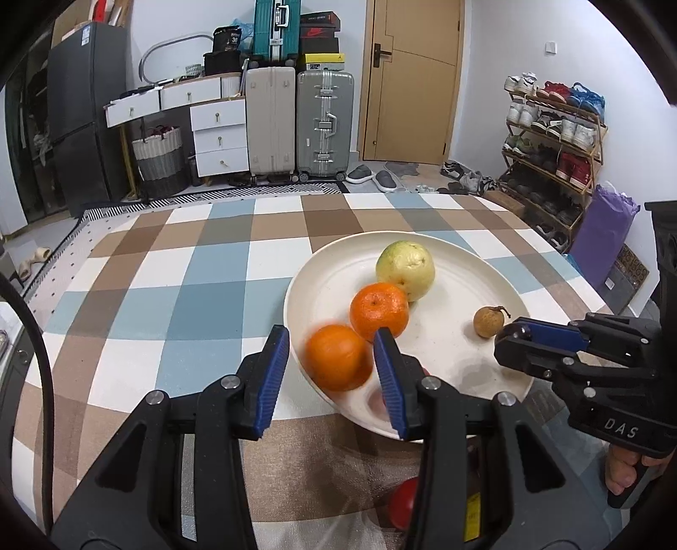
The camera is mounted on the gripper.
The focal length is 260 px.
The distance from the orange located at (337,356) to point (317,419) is 7.3 centimeters.
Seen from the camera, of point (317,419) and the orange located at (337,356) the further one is point (317,419).
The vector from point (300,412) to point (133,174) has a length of 229.8 centimeters.
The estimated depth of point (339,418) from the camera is 15.2 centimeters.
